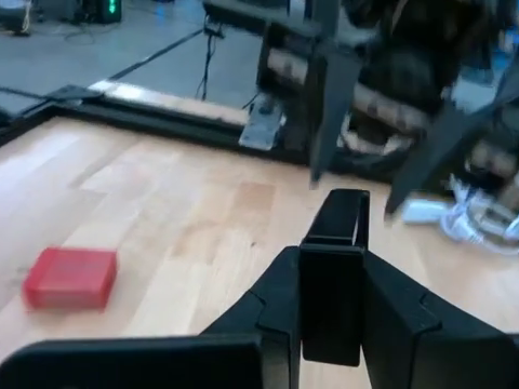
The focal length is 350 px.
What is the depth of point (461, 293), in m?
0.382
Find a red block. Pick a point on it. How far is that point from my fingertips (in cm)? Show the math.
Where the fingertips would meet: at (324, 259), depth ≈ 11.0 cm
Red block: at (68, 281), depth ≈ 26.7 cm
Forward = object depth - fingertip depth = 26.7 - 11.0 = 15.7 cm
Right of the fingertips ≈ -18.2 cm
Down from the fingertips ≈ 4.5 cm
Distance = √(forward² + right² + down²) = √(15.7² + (-18.2)² + 4.5²) = 24.5 cm
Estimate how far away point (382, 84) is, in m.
0.218
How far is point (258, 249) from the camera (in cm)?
37.7
